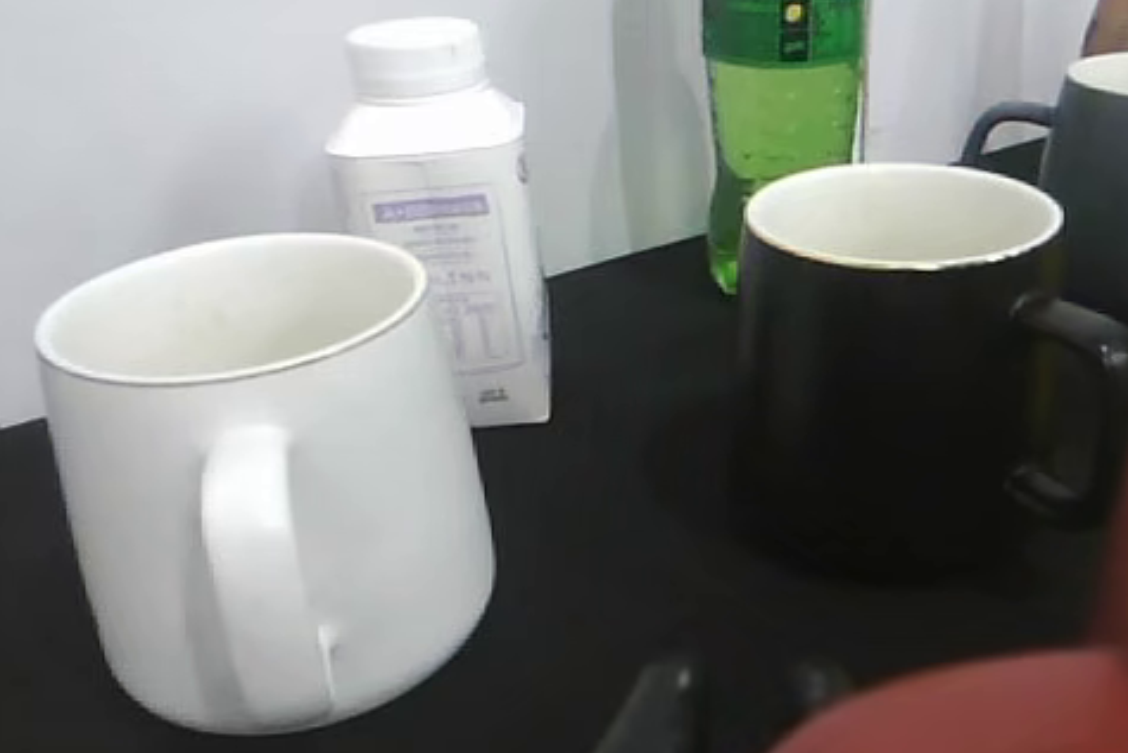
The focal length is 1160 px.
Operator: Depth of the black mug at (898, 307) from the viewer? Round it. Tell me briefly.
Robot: It's 27cm away.
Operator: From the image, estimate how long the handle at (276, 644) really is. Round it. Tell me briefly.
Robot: My estimate is 6cm.
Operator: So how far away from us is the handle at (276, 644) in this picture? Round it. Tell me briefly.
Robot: Approximately 21cm.
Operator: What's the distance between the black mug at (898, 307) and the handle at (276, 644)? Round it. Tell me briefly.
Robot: Around 15cm, point to point.
